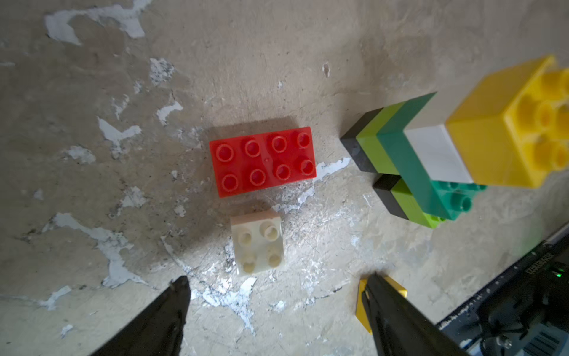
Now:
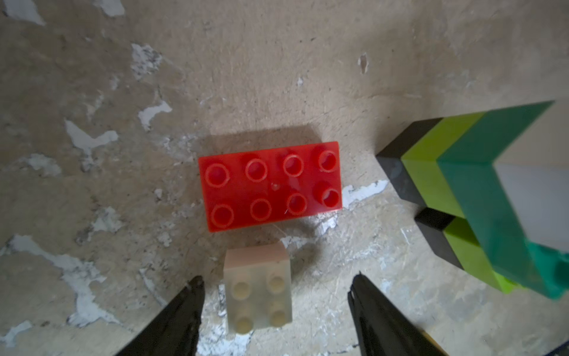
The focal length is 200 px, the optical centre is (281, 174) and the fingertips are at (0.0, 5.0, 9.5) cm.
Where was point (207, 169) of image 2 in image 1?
[217, 148]
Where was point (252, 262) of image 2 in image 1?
[252, 220]
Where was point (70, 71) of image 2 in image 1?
[101, 79]
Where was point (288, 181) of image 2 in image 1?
[276, 156]
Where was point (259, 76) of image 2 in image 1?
[249, 81]
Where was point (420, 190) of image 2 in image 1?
[371, 159]
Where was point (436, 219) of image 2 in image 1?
[386, 183]
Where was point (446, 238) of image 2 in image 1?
[393, 195]
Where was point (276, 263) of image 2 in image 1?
[270, 219]
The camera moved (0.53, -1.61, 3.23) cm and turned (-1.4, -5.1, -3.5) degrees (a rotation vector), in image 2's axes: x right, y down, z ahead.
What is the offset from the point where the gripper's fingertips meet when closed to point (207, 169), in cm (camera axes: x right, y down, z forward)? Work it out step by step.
Match in image 1: (217, 148)
Lens distortion: small
Corrected for the turn = (217, 148) rotated by (1.4, 5.1, 3.5) degrees = (238, 140)
Disparity in x = 238 − 207 = 31 px
Pixels from centre = 238 − 281 = -43 px
Depth = (focal length × move right − pixels from centre × move ahead) ÷ disparity = (200 × 0.53 − (-43) × 3.23) ÷ 31 = (106 − (-138.89)) ÷ 31 = 244.89 ÷ 31 = 7.9 cm
Right of the camera = (x − centre x) × depth ÷ focal length = (207 − 281) × 7.9 ÷ 200 = -2.9 cm
Down from the camera = (y − centre y) × depth ÷ focal length = (169 − 174) × 7.9 ÷ 200 = -0.2 cm
Offset = (right, down, depth) − fingertips = (-2.9, -0.2, 7.9) − (0.0, 5.0, 9.5) = (-2.9, -5.2, -1.6) cm
If I closed now, would that point be between the fingertips? no
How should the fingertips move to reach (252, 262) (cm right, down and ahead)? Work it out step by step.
Match in image 1: (252, 220)
Lens distortion: small
Corrected for the turn = (252, 220) rotated by (1.4, 5.1, 3.5) degrees = (268, 213)
Disparity in y = 213 − 262 = -49 px
Pixels from centre = 213 − 174 = 39 px
Depth = (focal length × move down − pixels from centre × move ahead) ÷ disparity = (200 × (-1.61) − 39 × 3.23) ÷ (-49) = (-322 − 125.97) ÷ (-49) = -447.97 ÷ (-49) = 9.1 cm
Right of the camera ≈ -1.4 cm
Down from the camera ≈ 3.8 cm
Offset = (right, down, depth) − fingertips = (-1.4, 3.8, 9.1) − (0.0, 5.0, 9.5) = (-1.4, -1.2, -0.4) cm
If I closed now, would that point be between the fingertips? maybe
